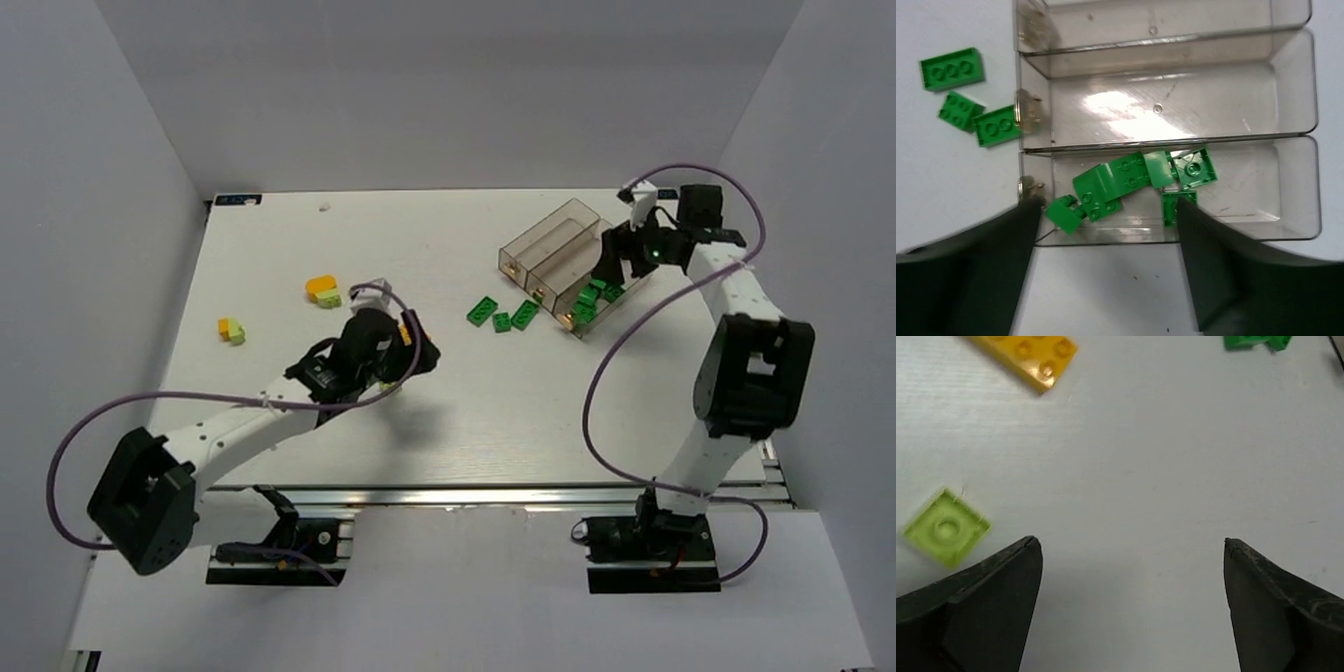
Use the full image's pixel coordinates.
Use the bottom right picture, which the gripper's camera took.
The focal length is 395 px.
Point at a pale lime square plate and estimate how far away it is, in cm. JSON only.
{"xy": [946, 526], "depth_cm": 20.3}
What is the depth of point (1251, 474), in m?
0.328
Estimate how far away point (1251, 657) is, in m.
0.109
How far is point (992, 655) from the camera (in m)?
0.103
